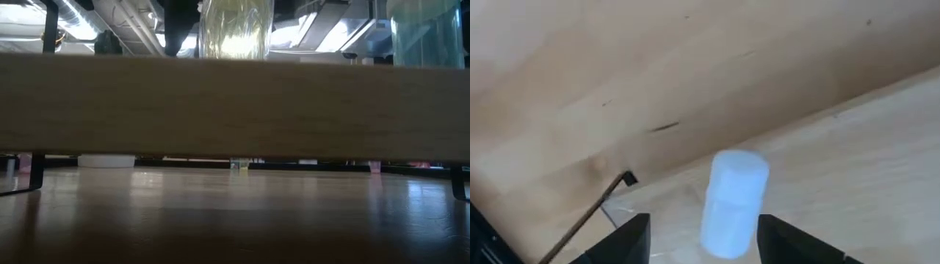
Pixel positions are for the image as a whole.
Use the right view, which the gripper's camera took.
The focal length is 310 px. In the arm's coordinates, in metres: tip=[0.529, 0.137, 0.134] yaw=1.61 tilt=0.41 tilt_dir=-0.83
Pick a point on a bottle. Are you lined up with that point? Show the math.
Bottle: pixel (733, 203)
Where the gripper would land: (753, 93)
Error right in the image ≈ 0.003 m
Error up in the image ≈ -0.038 m
Image right, in the arm's axes = (cos(yaw), sin(yaw)) = (cos(1.61), sin(1.61)) = (-0.039, 0.999)
Image up, in the arm's axes = (-sin(yaw), cos(yaw)) = (-0.999, -0.039)
Move = error right × image right + error up × image up = 0.003 × (-0.039, 0.999) + (-0.038) × (-0.999, -0.039) = (0.038, 0.004) m
Target = tip + move = (0.529, 0.137) + (0.038, 0.004) = (0.567, 0.141) m
Distance to move = √(0.038² + 0.004²) = 0.038 m
Lined up (within 0.02 m)? 0.038 ≥ 0.02, so no
